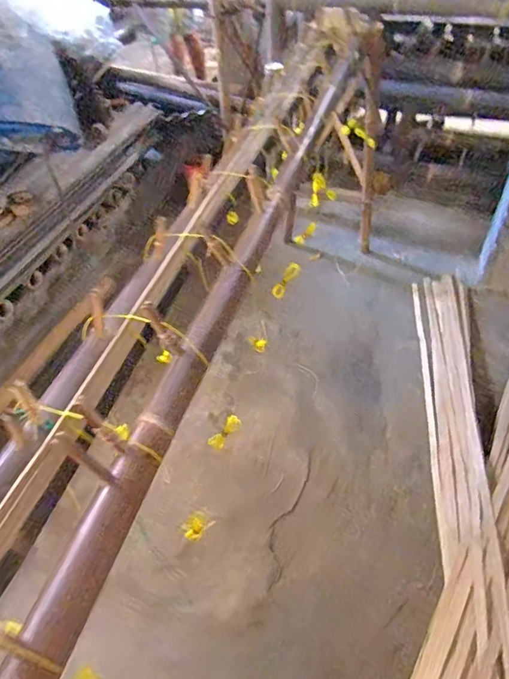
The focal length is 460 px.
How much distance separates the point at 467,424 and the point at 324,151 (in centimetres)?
121.5

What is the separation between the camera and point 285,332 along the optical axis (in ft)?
5.890

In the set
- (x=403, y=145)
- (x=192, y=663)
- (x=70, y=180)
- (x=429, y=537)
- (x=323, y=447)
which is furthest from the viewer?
(x=403, y=145)

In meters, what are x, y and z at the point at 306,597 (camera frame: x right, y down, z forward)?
(0.137, 0.684, 1.208)

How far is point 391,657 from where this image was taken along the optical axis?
1054 millimetres

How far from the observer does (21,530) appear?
47.3 centimetres

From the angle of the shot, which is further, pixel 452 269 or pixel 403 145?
pixel 403 145

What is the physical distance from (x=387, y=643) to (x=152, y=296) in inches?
39.40

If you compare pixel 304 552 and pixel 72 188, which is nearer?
pixel 304 552

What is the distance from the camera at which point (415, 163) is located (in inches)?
78.19

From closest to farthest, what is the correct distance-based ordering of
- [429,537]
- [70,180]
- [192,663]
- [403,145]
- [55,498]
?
[55,498], [192,663], [429,537], [70,180], [403,145]

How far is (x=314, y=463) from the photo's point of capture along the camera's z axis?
137.5 cm

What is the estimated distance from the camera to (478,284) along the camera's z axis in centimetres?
164.5

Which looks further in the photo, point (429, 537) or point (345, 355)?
point (345, 355)

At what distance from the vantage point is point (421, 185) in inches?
77.98

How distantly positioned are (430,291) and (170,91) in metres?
1.577

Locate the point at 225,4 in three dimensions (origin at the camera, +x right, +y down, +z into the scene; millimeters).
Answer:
(-129, -1484, 2020)

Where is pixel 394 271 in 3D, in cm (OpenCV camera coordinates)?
(57.8, -28.0, 187.6)

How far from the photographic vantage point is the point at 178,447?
146.2cm

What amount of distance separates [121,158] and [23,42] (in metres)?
0.534

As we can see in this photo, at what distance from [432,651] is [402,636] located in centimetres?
8.6

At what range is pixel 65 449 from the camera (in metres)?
0.513

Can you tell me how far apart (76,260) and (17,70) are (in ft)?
2.236
